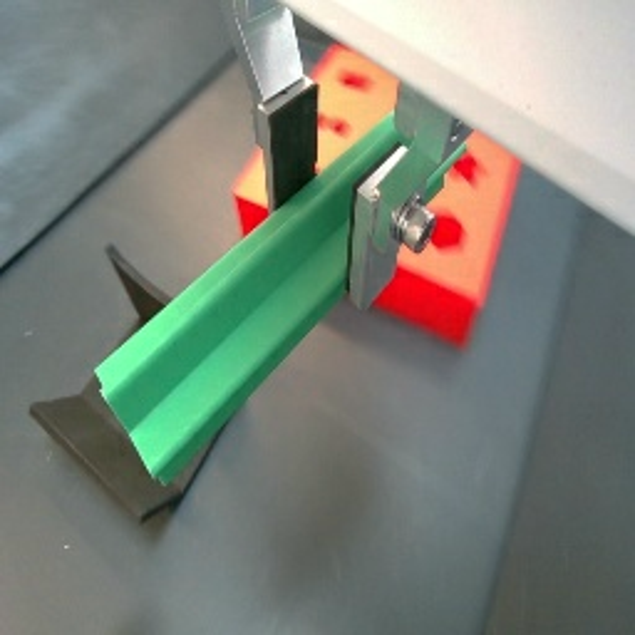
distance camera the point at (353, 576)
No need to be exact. 0.26 m
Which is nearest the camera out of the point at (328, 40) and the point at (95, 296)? the point at (95, 296)
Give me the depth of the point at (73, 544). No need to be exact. 0.28 m
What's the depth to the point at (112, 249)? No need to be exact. 0.31 m
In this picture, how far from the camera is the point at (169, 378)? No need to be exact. 0.12 m
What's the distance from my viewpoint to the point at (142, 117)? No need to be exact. 0.49 m
